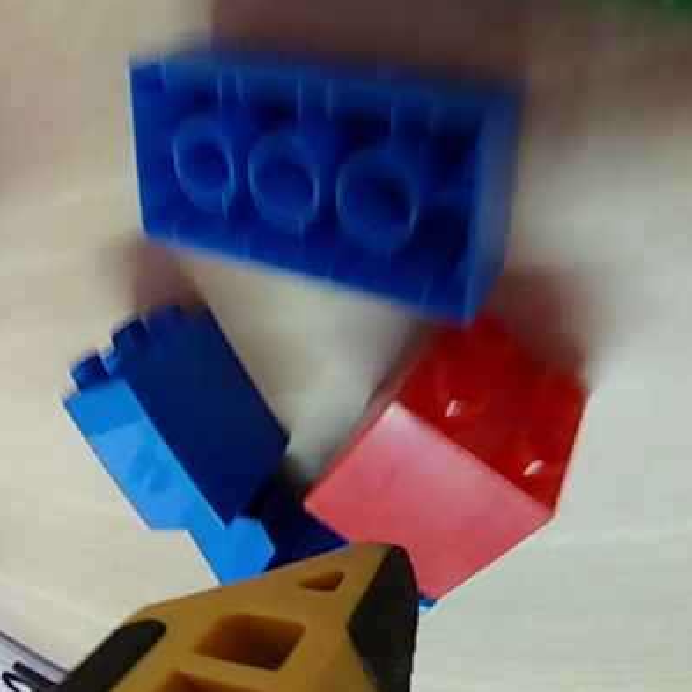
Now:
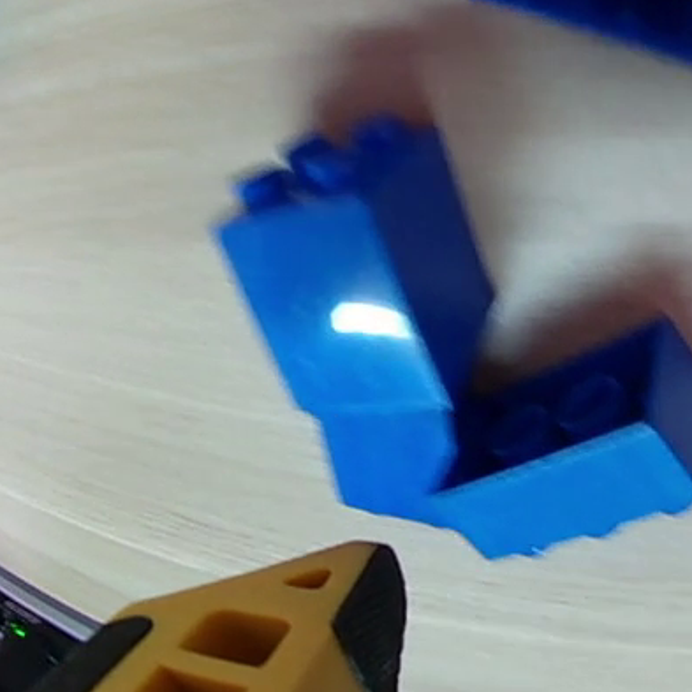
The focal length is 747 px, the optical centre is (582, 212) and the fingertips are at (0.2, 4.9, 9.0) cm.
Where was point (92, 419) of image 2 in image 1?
[70, 528]
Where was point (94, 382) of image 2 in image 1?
[62, 499]
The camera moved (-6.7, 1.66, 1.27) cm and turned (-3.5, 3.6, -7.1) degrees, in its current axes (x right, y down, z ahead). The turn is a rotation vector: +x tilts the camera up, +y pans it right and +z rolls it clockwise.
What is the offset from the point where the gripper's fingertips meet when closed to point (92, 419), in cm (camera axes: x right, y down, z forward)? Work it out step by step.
Match in image 1: (70, 528)
Lens distortion: too large to triangulate
Depth ≈ 19.2 cm
Right of the camera ≈ -15.9 cm
Down from the camera ≈ 6.7 cm
From the fingertips = (right, down, depth) - fingertips = (-15.9, 6.7, 19.2) - (0.2, 4.9, 9.0) = (-16.1, 1.8, 10.2) cm
Would the fingertips close on that exact spot? no
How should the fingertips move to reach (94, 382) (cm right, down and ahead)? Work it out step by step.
Match in image 1: (62, 499)
Lens distortion: too large to triangulate
Depth ≈ 18.3 cm
Right of the camera ≈ -14.9 cm
Down from the camera ≈ 5.2 cm
From the fingertips = (right, down, depth) - fingertips = (-14.9, 5.2, 18.3) - (0.2, 4.9, 9.0) = (-15.1, 0.3, 9.3) cm
Would the fingertips close on that exact spot? no
